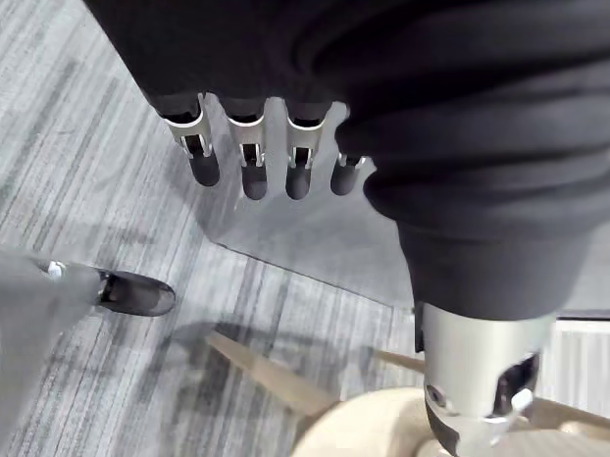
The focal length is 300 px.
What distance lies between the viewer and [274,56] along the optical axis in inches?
2.59

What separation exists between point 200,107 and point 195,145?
2.6 cm

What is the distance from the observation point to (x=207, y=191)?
0.61 m

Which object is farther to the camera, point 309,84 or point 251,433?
point 251,433

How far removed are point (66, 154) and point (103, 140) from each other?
2.47 inches

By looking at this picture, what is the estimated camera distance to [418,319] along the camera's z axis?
92 mm

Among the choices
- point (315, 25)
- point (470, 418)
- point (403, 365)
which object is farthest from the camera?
point (403, 365)

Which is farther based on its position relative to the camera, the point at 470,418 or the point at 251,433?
the point at 251,433

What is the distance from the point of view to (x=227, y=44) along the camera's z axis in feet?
0.22

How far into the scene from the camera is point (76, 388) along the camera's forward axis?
473 mm

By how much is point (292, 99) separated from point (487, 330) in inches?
3.20

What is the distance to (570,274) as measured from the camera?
62 mm

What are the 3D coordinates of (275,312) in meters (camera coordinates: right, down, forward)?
(-0.064, 0.180, 0.631)

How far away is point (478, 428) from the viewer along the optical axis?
9.5cm

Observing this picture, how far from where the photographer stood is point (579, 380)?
3.565 feet

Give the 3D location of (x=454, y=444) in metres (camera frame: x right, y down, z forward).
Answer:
(0.056, 0.081, 0.107)

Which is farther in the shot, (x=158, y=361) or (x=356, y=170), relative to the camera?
(x=158, y=361)

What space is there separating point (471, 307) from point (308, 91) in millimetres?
68

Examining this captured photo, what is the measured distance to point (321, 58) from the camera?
0.193 ft

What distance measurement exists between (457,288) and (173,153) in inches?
24.66

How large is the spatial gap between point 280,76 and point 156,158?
59.1 centimetres

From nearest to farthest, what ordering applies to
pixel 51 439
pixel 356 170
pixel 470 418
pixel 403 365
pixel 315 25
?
pixel 315 25 < pixel 470 418 < pixel 356 170 < pixel 51 439 < pixel 403 365

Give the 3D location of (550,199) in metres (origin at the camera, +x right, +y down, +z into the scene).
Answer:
(0.042, -0.005, 0.050)
